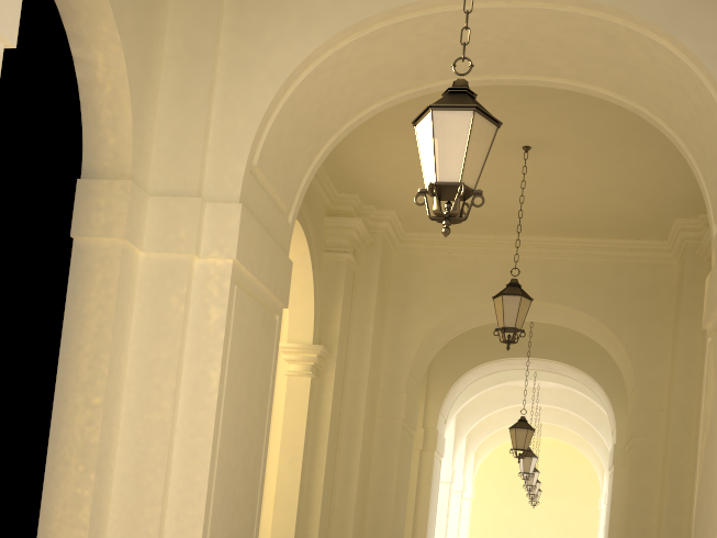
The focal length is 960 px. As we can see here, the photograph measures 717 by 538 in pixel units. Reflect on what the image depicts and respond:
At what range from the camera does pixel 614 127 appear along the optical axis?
38.5 feet

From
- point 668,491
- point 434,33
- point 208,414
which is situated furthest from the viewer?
point 668,491

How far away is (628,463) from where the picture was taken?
1497 cm

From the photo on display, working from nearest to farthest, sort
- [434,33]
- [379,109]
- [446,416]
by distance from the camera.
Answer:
[434,33]
[379,109]
[446,416]

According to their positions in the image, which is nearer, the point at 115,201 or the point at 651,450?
the point at 115,201

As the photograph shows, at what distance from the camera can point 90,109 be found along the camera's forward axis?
7.39 meters

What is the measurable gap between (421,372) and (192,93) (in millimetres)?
9687

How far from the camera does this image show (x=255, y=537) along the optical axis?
8.06m

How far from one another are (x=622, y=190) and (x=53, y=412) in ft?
29.4

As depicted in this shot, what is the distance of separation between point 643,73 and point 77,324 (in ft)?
15.5

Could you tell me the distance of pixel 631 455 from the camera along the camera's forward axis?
1451cm

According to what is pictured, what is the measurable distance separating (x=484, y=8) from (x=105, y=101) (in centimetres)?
289

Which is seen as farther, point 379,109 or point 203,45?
point 379,109

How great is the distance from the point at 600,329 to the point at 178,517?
33.5 feet

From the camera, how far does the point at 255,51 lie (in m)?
7.84

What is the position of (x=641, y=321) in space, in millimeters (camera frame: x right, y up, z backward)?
(4383, -808, -15089)

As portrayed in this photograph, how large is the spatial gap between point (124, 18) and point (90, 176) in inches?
43.6

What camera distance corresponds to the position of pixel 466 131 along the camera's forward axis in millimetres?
5450

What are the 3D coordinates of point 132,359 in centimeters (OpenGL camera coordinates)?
(-170, -67, -722)

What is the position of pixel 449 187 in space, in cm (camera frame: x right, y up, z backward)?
(50, 43, -547)

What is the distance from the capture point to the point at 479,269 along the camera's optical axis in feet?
52.0

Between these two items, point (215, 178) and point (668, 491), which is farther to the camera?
point (668, 491)

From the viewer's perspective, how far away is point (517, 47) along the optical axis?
8.27 m
